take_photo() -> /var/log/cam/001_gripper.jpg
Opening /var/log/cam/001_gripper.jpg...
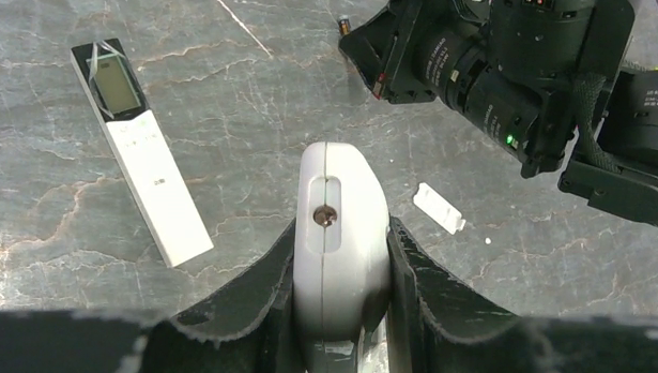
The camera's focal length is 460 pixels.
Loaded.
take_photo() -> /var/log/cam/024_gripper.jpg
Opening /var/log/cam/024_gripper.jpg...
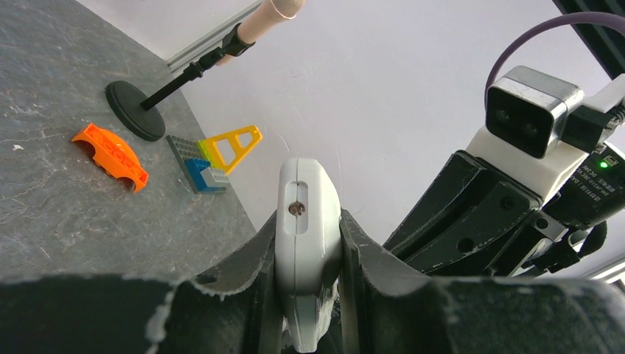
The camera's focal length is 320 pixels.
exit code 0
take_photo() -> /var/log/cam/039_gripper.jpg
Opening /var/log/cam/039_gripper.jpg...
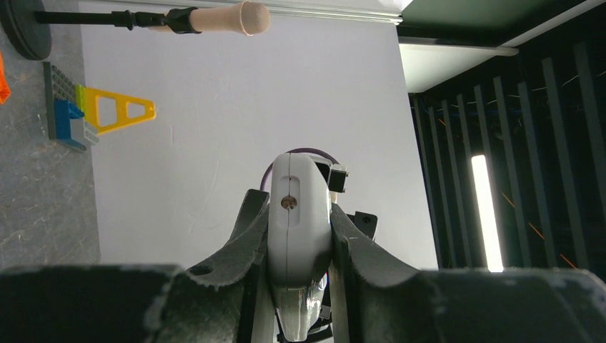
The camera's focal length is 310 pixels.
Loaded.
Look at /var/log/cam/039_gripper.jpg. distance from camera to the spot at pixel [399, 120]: 1019mm
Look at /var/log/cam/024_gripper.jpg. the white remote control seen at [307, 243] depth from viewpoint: 94mm
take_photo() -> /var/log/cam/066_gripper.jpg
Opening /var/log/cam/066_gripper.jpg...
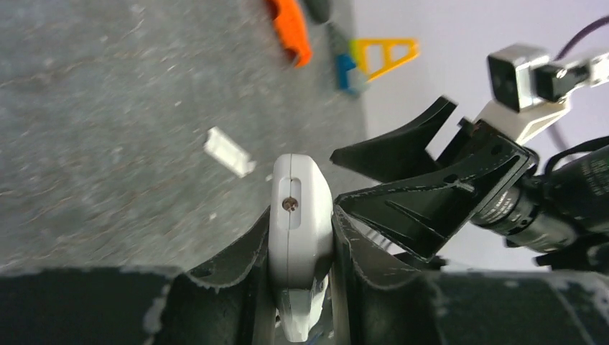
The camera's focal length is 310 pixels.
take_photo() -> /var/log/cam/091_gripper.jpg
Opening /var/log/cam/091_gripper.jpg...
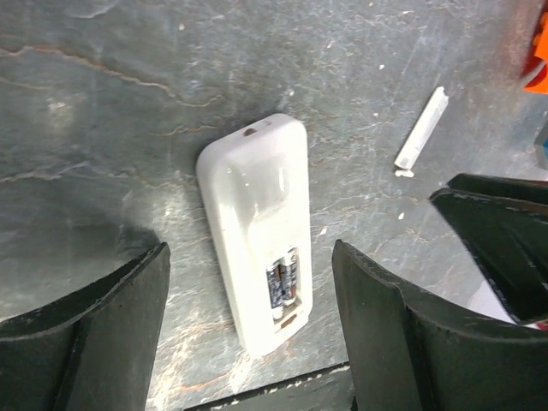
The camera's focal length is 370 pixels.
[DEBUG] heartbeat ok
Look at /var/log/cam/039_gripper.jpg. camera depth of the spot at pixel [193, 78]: 815mm
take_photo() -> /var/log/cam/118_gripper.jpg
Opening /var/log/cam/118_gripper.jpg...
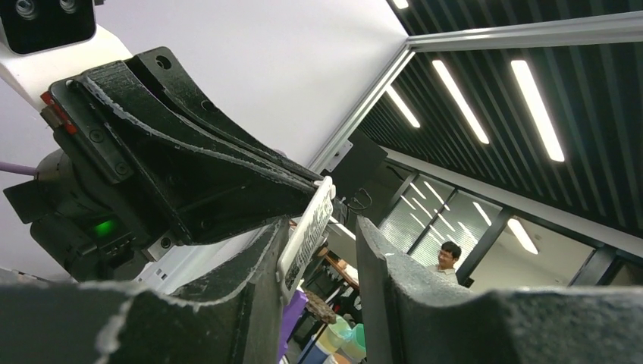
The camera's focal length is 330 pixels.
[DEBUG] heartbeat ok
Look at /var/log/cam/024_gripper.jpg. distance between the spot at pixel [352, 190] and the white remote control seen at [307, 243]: 725mm
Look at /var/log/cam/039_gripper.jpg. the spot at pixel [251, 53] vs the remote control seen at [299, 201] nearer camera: The remote control seen at [299, 201]
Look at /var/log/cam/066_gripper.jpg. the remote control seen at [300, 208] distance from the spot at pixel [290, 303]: 35mm
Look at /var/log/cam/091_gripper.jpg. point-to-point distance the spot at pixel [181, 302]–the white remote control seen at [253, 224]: 55mm
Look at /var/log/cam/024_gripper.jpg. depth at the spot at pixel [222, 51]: 529mm
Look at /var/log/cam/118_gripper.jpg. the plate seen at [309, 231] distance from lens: 131mm
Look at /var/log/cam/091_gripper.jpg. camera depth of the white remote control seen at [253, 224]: 149mm
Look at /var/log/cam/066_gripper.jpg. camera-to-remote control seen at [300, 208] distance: 99mm
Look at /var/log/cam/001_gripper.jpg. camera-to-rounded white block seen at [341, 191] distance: 102mm
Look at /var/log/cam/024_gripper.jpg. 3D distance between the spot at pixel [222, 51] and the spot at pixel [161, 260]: 343mm
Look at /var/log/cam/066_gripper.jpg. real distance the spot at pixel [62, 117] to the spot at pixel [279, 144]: 232mm
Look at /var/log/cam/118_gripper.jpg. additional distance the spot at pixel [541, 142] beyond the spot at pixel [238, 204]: 2990mm
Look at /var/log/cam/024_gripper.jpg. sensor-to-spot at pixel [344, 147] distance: 822mm
